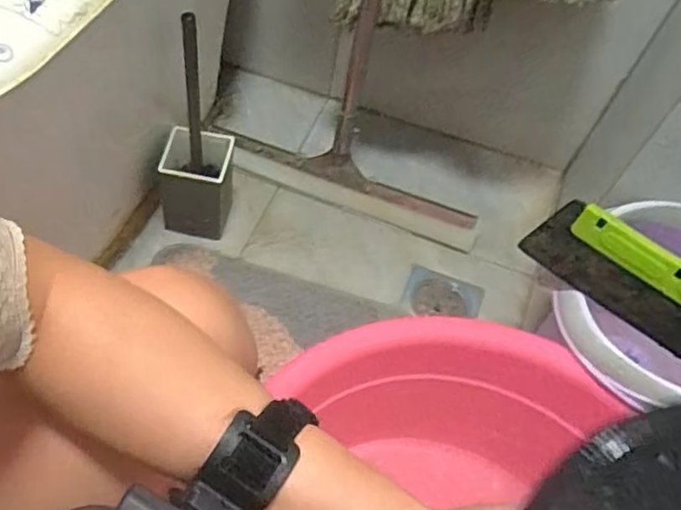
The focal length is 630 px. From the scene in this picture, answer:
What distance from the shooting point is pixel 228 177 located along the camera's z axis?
34.78 inches

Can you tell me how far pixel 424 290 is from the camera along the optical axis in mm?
949

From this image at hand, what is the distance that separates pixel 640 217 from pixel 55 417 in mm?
684

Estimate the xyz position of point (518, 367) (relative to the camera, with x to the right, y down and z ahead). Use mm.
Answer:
(179, 118, 685)

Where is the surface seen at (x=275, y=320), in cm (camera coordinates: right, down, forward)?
(-8.9, 8.8, 84.7)

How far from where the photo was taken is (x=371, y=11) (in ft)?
2.74

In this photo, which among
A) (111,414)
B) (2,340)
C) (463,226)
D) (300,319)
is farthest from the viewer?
(463,226)

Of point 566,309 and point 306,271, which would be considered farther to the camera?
point 306,271

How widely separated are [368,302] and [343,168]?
8.70 inches

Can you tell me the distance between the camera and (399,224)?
99.4cm

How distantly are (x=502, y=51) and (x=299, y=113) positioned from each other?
32.4 centimetres

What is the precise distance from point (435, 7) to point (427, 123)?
0.32 meters

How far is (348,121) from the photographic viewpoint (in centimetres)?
91.4

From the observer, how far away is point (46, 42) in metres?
0.54

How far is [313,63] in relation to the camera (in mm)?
1114

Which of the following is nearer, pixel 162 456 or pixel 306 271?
pixel 162 456

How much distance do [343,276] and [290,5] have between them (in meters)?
0.42

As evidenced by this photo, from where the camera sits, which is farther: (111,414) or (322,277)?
(322,277)

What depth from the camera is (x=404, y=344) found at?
2.129 ft

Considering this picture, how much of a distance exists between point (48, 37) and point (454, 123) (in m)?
0.72

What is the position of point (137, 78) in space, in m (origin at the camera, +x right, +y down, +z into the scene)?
(-0.289, -0.250, 0.881)

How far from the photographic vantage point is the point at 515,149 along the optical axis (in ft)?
3.68

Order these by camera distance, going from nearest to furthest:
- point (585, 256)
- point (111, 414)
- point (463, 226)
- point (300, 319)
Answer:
point (111, 414) < point (585, 256) < point (300, 319) < point (463, 226)
